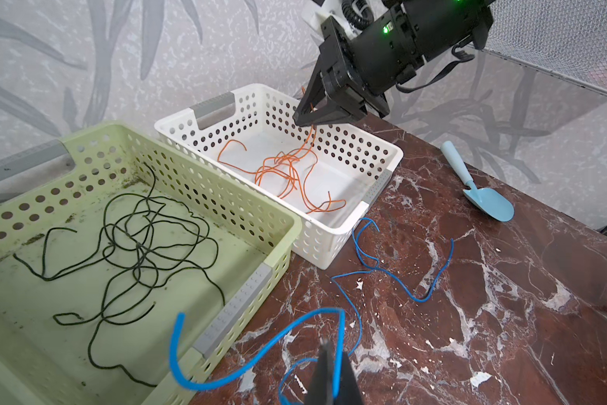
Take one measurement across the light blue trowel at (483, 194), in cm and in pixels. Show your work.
True span: about 17.5 cm
Endpoints: (444, 155), (508, 220)
Span in pixels = sqrt((508 - 444)^2 + (220 - 155)^2) = 91 px
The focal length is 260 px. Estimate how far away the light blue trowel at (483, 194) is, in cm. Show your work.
Depth = focal length * true span / span in pixels = 260 * 17.5 / 91 = 50.0 cm
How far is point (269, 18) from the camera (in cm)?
53.5
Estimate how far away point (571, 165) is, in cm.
53.1
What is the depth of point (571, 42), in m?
0.43
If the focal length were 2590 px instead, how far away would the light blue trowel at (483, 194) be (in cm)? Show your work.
Depth = focal length * true span / span in pixels = 2590 * 17.5 / 91 = 498.1 cm
